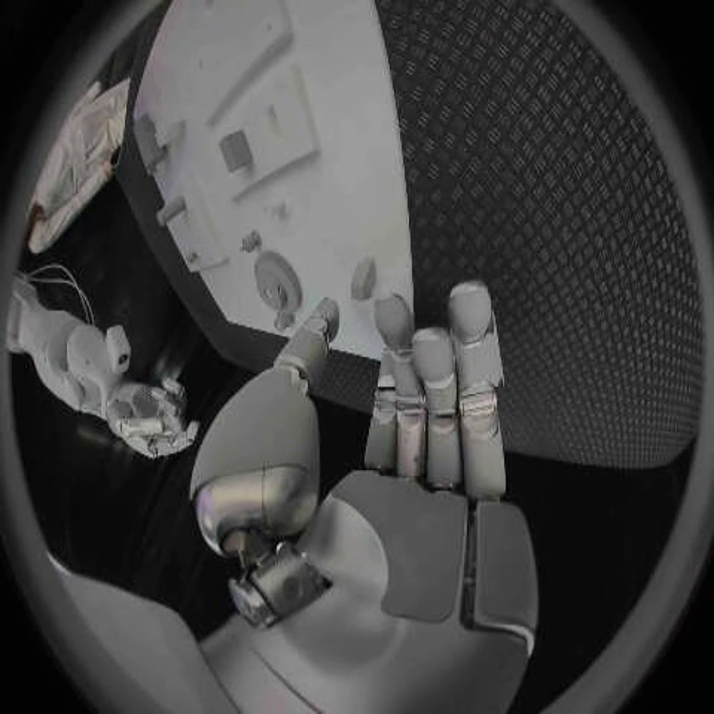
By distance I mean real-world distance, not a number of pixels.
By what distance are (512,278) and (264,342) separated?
1.215 ft

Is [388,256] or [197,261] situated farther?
[197,261]

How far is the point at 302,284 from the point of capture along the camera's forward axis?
195 mm

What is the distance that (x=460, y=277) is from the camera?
12.5 cm

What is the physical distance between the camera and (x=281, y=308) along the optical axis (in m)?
0.207

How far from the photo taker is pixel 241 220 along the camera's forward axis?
170mm

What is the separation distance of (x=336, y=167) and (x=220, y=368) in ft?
4.387

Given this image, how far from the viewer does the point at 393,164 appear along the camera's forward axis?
96mm

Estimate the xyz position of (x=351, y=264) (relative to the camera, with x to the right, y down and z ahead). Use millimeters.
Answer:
(-6, -59, 156)

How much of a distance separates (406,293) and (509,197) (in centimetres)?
9.1

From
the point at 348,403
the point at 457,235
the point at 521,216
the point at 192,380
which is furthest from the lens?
the point at 192,380

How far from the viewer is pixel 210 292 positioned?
1.089ft

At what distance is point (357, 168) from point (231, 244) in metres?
0.181

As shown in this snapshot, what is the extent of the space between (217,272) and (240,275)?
2.55 inches

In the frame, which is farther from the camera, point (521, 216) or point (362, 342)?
point (362, 342)

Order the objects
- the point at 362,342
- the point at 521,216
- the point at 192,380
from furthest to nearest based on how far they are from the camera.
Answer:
the point at 192,380 → the point at 362,342 → the point at 521,216

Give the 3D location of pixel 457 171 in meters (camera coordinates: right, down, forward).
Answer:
(0.054, -0.082, 0.087)

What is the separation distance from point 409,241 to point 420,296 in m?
0.037

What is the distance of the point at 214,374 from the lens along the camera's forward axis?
1085 mm

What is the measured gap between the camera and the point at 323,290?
0.622ft

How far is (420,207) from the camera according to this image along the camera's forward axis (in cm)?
10.9

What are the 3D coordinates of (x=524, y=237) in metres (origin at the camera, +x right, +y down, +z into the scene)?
(0.097, -0.056, 0.088)
